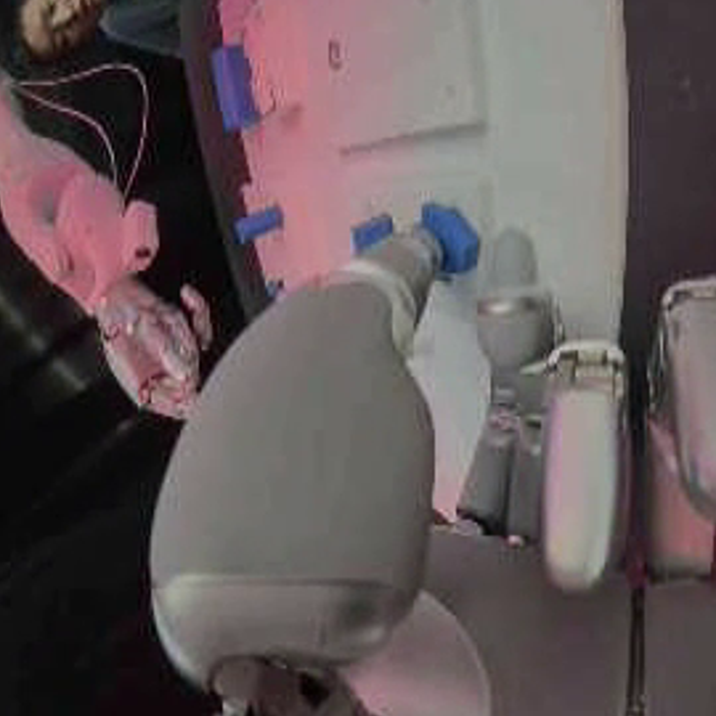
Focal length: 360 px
Comparing point 669,205 and point 446,505, the more distant object is point 446,505.
Point 470,369 and point 300,99 sit about 17 centimeters from each other.
Measured from the camera, point 300,99 is 21 centimeters away.
Point 470,369 sits 18 centimeters from the camera.
